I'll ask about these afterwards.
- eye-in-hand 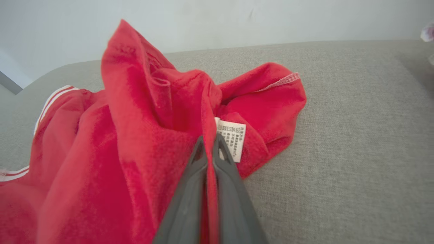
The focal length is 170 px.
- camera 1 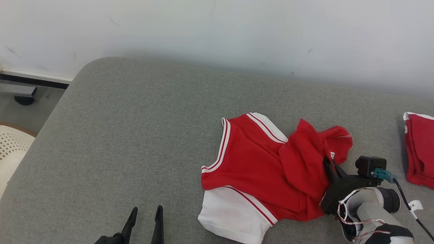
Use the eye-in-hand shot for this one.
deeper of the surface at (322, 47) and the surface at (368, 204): the surface at (322, 47)
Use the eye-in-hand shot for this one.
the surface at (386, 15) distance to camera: 31 cm
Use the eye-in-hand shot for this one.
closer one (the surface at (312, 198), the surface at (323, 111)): the surface at (312, 198)
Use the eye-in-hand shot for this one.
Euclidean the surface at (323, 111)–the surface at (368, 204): 8 cm
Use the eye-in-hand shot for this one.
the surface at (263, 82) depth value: 15 cm
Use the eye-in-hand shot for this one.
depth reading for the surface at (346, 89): 16 cm
